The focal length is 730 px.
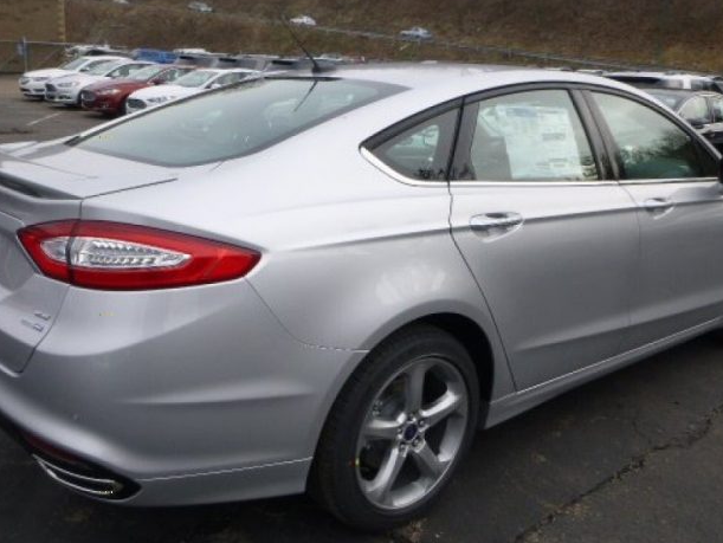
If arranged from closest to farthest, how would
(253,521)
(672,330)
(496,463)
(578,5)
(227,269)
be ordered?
(227,269) → (253,521) → (496,463) → (672,330) → (578,5)

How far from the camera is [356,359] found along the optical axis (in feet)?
7.34

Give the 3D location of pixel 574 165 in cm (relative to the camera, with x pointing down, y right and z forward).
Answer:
(-46, 91, 314)

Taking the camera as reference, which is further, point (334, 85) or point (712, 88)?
point (712, 88)

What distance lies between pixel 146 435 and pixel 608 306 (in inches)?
81.0

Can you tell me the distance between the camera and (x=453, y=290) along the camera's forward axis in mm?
2468

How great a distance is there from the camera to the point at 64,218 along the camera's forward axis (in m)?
2.04

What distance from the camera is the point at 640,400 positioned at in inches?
146

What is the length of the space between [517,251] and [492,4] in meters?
55.8

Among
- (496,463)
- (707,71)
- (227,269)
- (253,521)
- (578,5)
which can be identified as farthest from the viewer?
(578,5)

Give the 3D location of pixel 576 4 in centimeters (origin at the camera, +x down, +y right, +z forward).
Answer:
(-1789, 1439, 4894)

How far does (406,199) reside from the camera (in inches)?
95.9

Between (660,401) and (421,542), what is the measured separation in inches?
68.8

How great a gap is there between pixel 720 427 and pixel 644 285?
2.53ft

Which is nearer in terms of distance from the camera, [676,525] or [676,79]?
[676,525]

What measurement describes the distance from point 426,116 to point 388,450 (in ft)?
3.91

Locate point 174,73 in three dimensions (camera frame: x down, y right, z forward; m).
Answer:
(-5.85, -5.54, 21.31)

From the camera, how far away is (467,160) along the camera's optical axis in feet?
8.91

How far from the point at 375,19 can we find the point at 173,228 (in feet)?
206

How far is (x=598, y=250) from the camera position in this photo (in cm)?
306

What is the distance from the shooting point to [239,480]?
2164mm

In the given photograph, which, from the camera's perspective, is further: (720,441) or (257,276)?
(720,441)

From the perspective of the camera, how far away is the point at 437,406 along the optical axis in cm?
263
